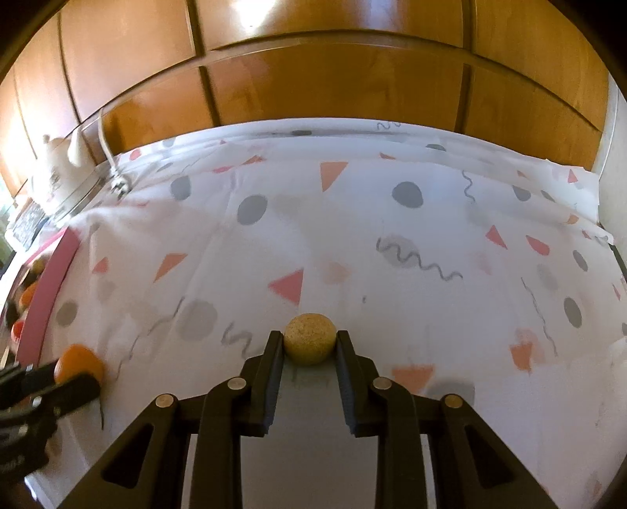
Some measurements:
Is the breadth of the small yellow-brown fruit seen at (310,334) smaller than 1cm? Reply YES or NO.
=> NO
